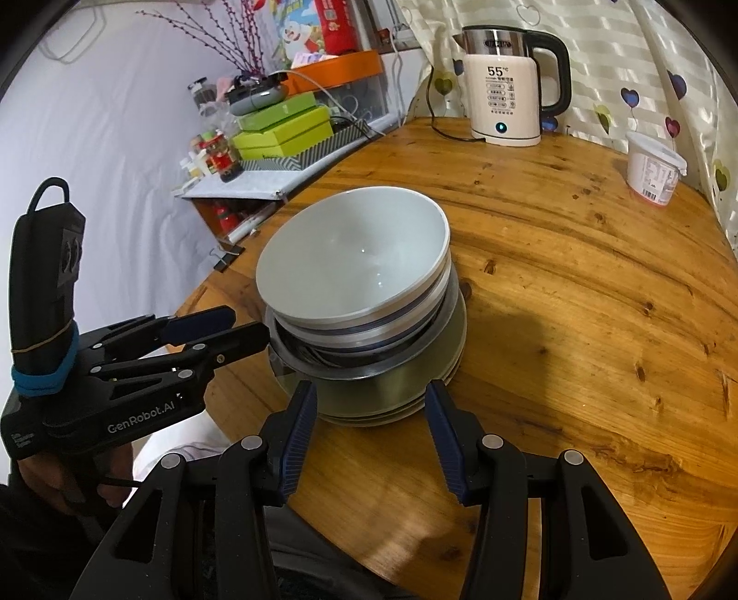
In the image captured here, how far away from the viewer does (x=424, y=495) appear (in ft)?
0.487

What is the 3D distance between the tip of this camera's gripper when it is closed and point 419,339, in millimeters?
39

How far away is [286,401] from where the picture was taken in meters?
0.215

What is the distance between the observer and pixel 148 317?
0.163 m

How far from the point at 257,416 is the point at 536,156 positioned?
53.7cm

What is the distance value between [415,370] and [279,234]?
123 mm

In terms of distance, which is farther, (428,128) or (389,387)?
(428,128)

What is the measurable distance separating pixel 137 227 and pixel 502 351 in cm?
119.7

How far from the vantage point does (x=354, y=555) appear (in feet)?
0.432

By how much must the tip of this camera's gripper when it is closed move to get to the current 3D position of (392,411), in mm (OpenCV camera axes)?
(13, 21, 30)

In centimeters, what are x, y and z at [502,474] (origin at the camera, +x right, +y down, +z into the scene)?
(3.5, 4.2, 5.9)

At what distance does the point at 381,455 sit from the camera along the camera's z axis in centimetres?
17.3

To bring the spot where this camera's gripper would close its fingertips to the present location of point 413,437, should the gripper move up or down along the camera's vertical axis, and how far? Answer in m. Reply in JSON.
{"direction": "down", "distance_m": 0.046}

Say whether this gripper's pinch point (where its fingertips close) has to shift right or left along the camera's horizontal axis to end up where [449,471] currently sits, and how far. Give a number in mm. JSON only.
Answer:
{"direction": "right", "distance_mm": 24}

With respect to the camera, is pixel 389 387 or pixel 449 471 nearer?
pixel 449 471

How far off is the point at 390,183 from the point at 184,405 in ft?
1.269

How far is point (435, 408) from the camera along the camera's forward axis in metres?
0.098

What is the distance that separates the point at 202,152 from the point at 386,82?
26.58 inches

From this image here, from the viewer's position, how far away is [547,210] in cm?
27.6

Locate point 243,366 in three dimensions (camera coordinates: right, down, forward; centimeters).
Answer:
(-11.9, 5.0, 24.8)

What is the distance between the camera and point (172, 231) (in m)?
0.911

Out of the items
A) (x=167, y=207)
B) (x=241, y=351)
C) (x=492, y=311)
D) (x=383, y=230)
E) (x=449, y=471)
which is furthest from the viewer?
(x=167, y=207)

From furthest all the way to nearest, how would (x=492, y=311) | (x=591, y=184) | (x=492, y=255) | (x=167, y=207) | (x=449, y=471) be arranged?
(x=167, y=207)
(x=591, y=184)
(x=492, y=255)
(x=492, y=311)
(x=449, y=471)

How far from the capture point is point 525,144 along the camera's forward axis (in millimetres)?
393

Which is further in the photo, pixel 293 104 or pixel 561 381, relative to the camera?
pixel 293 104

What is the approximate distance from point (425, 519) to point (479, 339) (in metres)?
0.136

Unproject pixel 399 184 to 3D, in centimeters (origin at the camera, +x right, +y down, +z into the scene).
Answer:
(4.4, -18.5, 37.8)
